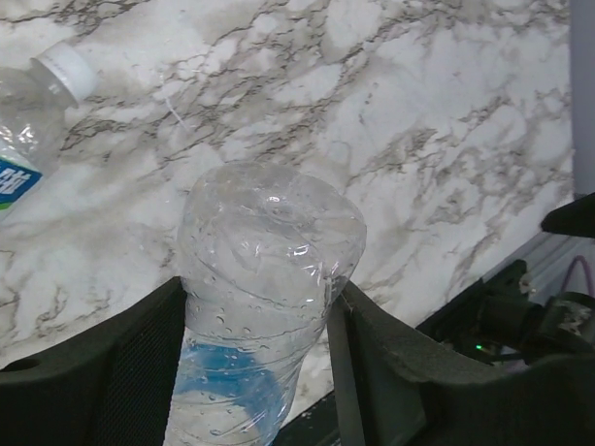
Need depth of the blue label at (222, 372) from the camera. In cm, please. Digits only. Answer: 14.5
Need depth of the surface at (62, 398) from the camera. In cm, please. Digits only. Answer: 5.9
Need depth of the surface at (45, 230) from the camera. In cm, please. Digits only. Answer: 25.8
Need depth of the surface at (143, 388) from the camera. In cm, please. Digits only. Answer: 9.5
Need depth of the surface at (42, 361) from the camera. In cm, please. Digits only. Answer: 7.4
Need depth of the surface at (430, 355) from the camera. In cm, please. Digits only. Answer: 7.9
